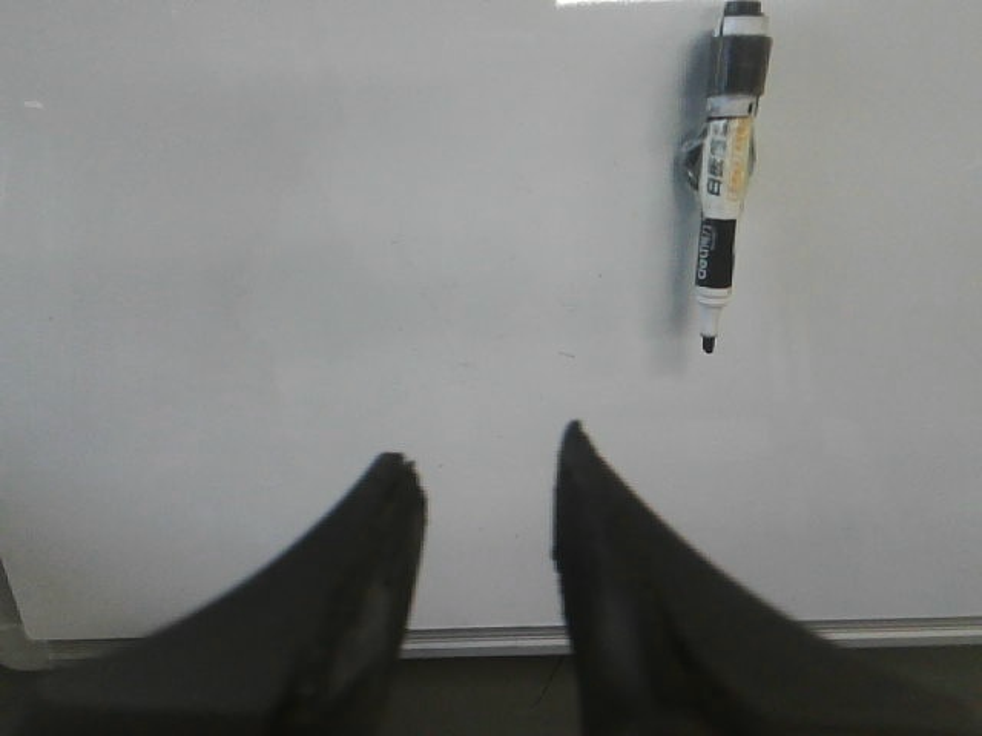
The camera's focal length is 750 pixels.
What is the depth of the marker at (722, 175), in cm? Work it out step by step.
Actual size: about 1.9 cm
Endpoints: (699, 172), (748, 180)
Size in the image = sqrt((748 - 699)^2 + (180 - 172)^2) = 50 px
Depth = focal length * actual size / size in the image = 750 * 1.9 / 50 = 28.5 cm
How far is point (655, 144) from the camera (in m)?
0.316
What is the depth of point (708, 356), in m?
0.349
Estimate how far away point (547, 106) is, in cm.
31.0
